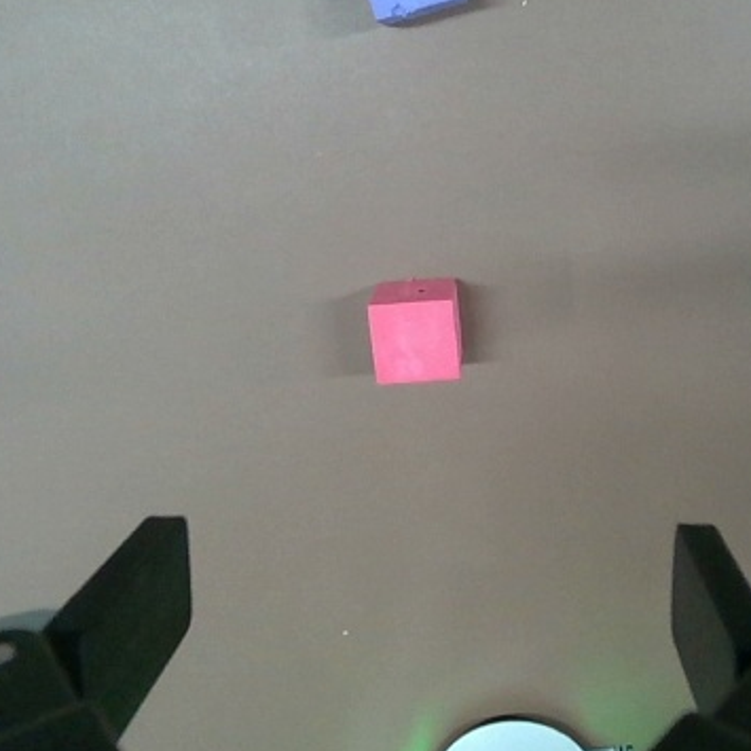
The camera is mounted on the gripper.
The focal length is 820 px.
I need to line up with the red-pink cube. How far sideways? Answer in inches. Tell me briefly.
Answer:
Best guess: 1.5in left.
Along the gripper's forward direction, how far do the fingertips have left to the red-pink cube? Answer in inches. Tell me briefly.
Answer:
16.1in or so.
